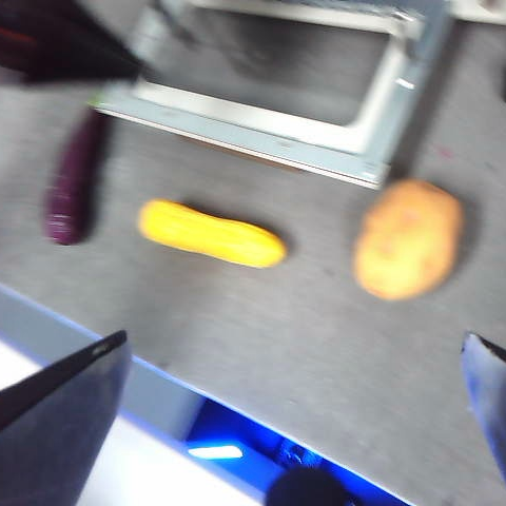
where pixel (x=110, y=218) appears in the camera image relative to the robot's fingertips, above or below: Above.
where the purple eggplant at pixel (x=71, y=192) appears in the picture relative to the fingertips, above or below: Above.
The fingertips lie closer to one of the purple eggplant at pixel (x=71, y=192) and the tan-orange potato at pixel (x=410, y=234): the tan-orange potato.
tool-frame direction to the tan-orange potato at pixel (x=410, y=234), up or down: Down.
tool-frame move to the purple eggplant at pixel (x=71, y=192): Left: 21.3 cm / down: 3.8 cm / forward: 32.3 cm.
